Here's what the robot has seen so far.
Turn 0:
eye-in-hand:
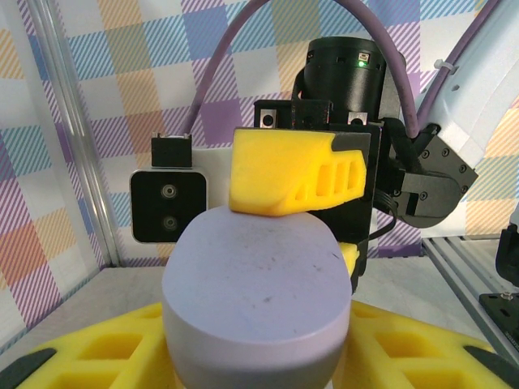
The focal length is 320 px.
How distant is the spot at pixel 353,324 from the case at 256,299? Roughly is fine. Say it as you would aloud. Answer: three centimetres
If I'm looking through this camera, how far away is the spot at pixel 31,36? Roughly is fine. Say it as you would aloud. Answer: sixty-four centimetres
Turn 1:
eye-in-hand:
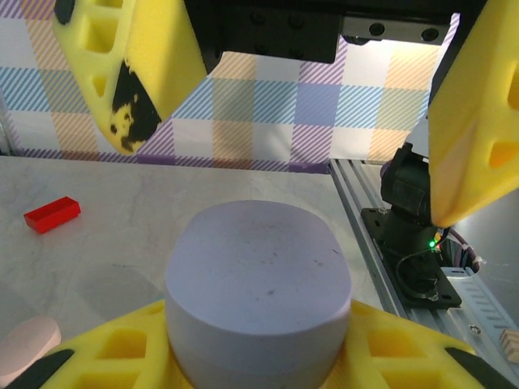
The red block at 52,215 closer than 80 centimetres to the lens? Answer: yep
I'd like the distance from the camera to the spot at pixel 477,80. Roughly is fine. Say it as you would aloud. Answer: seven centimetres
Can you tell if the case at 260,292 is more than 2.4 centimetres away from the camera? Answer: yep
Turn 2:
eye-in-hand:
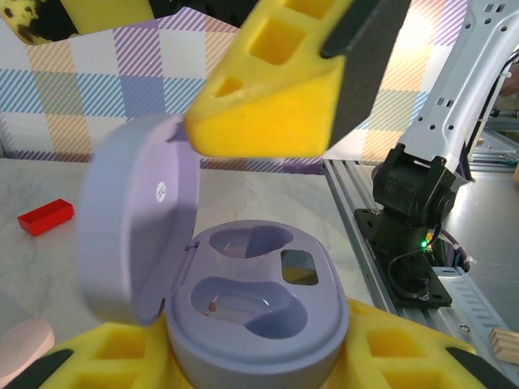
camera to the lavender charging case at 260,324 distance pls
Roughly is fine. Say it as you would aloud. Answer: seven centimetres
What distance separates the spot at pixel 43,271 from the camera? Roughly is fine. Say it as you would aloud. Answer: thirty-nine centimetres
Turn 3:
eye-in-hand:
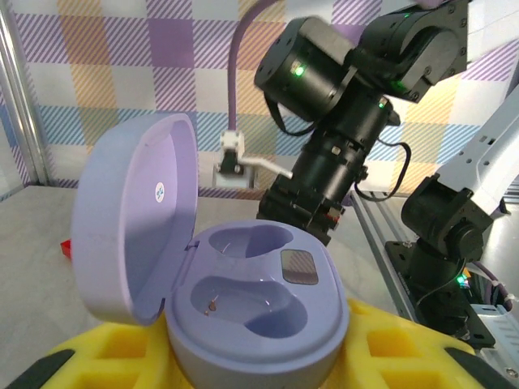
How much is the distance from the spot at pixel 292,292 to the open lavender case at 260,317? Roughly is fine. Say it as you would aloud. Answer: one centimetre
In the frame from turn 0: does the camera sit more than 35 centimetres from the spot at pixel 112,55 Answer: yep
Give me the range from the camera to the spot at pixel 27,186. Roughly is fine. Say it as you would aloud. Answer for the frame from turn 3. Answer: seventy centimetres
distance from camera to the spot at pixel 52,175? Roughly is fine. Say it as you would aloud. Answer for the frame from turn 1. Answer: fifty-nine centimetres
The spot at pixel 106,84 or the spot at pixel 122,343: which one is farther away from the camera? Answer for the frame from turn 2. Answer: the spot at pixel 106,84
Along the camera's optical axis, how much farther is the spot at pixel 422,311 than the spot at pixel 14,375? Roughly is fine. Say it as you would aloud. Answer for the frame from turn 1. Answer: eleven centimetres
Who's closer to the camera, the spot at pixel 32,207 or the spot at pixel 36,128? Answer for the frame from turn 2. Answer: the spot at pixel 32,207
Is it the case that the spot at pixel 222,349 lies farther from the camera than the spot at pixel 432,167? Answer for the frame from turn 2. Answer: nope
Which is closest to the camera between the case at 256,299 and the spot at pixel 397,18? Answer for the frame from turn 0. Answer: the case at 256,299
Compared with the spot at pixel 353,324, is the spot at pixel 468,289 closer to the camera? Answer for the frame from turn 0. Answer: nope
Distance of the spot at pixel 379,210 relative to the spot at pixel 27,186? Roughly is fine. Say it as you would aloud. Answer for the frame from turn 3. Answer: seventy-six centimetres
